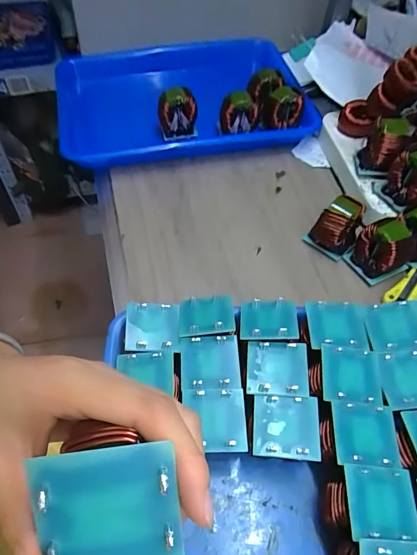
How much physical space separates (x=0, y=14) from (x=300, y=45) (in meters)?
1.224

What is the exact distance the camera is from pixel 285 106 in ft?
1.798

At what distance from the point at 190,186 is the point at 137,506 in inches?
17.22

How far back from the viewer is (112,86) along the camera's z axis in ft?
2.094

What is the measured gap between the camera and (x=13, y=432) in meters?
0.126

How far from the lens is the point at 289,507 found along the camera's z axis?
0.251 metres

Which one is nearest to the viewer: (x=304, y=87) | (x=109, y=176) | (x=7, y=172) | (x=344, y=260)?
(x=344, y=260)

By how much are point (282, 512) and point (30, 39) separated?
1.490 meters

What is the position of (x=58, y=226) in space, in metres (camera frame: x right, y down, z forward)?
(-0.615, -0.187, 1.541)

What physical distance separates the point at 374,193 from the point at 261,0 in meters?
0.459

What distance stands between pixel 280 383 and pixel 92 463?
0.190 m

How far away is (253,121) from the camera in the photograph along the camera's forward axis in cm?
54.4

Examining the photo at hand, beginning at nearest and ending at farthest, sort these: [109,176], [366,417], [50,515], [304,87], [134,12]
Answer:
[50,515]
[366,417]
[109,176]
[304,87]
[134,12]

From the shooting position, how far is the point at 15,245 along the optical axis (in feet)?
5.166

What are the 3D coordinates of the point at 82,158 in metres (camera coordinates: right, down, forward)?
(-0.155, -0.134, 0.480)

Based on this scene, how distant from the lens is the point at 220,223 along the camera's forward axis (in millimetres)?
462

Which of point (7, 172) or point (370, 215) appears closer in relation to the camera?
point (370, 215)

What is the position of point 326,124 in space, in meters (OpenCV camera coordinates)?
(0.148, -0.184, 0.563)

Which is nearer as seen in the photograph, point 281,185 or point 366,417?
point 366,417

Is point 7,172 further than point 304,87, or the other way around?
point 7,172

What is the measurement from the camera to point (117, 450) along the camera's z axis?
0.345 ft

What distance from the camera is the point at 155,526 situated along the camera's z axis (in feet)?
0.345

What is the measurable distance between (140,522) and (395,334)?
0.269 m
